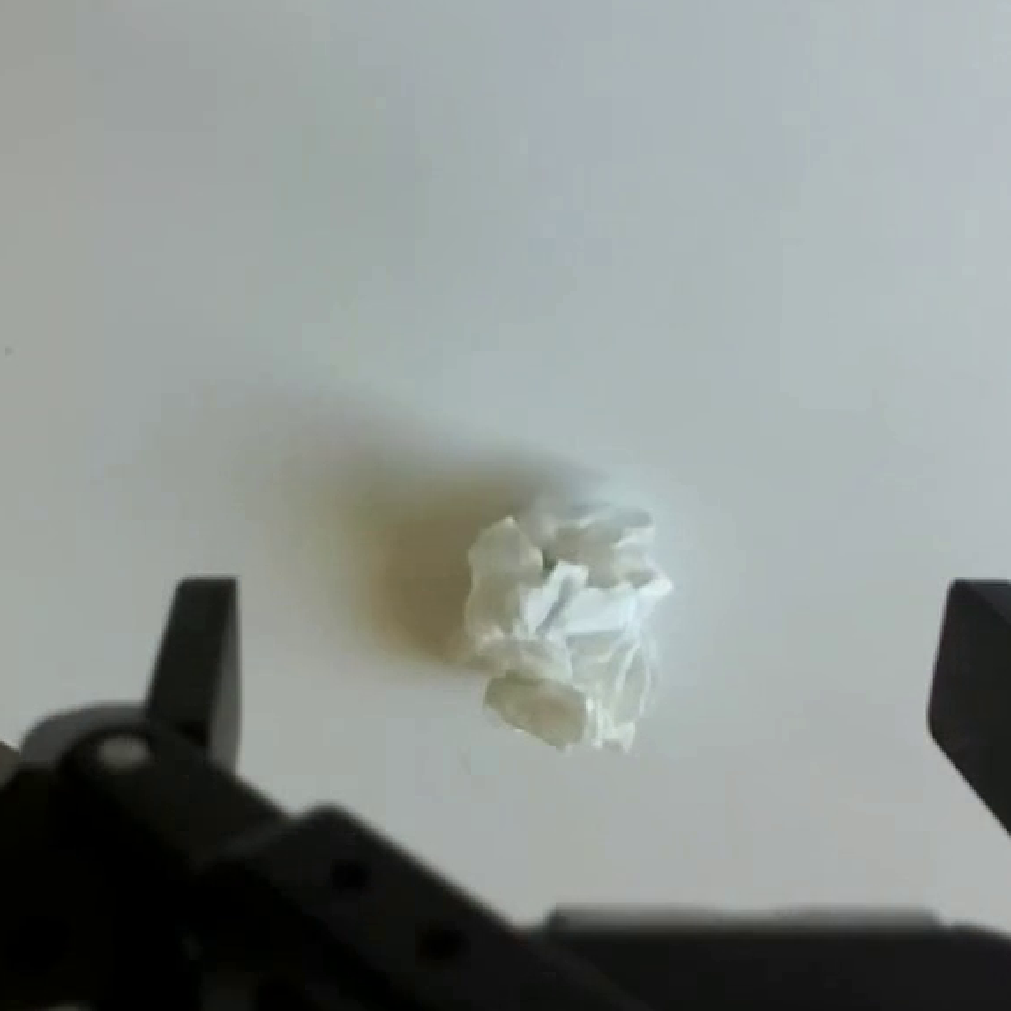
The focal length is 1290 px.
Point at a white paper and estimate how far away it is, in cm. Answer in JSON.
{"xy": [569, 581], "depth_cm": 22.8}
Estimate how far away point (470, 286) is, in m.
0.219
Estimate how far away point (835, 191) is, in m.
0.206
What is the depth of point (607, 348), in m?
0.223
